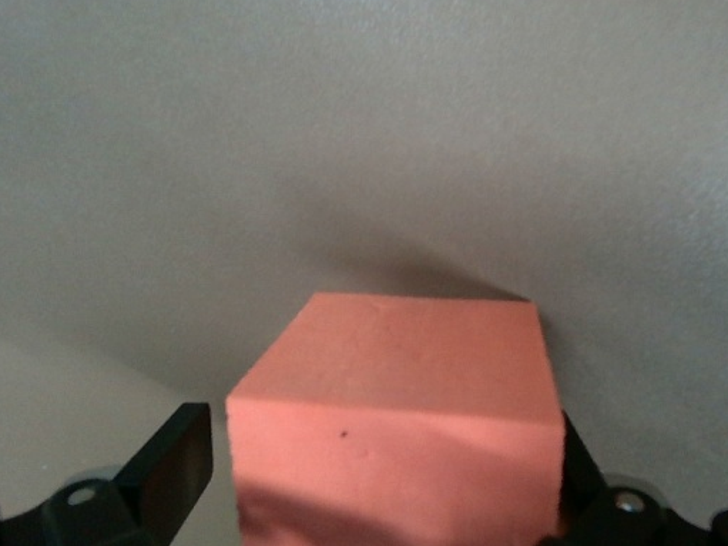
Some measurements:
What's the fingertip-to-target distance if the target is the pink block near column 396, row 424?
Approximately 0.070 m.
